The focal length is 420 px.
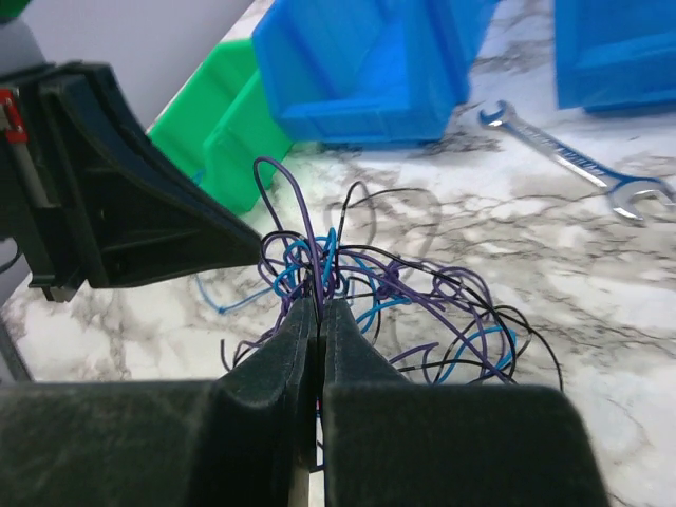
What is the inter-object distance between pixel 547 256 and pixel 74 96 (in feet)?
0.830

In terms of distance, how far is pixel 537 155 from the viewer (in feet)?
0.932

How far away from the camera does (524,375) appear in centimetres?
22.0

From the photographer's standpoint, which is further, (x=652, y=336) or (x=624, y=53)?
(x=624, y=53)

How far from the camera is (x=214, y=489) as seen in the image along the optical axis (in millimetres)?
37

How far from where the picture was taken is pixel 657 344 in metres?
0.199

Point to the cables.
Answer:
(401, 292)

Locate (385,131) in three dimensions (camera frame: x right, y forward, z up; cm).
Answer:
(3.4, 32.1, 9.6)

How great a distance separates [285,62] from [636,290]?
308 millimetres

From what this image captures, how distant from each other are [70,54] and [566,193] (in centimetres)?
67.6

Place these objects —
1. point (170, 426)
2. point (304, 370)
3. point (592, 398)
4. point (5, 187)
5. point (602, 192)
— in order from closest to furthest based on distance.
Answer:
point (170, 426) → point (304, 370) → point (5, 187) → point (592, 398) → point (602, 192)

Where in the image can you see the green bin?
[221, 105]

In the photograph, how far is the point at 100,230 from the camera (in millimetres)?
196

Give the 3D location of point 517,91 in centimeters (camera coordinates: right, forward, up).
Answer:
(13.8, 32.2, 12.9)

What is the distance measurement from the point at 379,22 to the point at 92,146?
1.233 ft

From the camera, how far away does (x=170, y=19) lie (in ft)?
2.216

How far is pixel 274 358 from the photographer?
0.297 ft

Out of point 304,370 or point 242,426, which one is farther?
point 304,370

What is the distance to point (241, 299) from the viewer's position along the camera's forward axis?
1.151 feet
